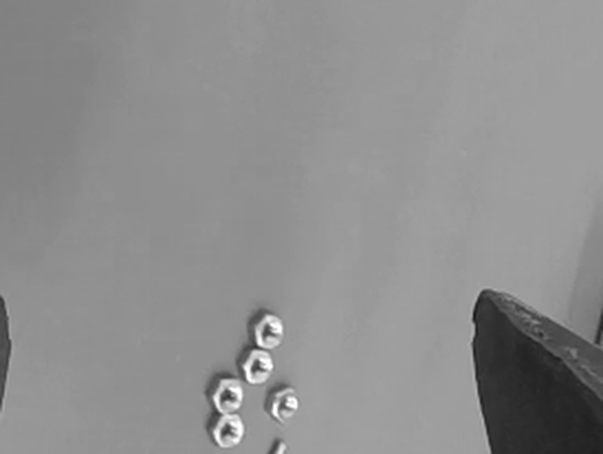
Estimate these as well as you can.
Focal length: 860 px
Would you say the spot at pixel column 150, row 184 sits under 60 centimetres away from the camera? Yep
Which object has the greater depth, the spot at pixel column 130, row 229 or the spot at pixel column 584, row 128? The spot at pixel column 584, row 128
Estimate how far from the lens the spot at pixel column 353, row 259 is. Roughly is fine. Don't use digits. Thirty-eight centimetres
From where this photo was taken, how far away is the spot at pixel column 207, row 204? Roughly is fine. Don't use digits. Thirty-three centimetres
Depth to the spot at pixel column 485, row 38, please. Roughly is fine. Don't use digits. Forty-two centimetres
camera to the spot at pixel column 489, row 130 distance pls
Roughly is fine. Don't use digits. Forty-three centimetres
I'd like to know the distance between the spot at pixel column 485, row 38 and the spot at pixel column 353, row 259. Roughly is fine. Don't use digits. Thirteen centimetres
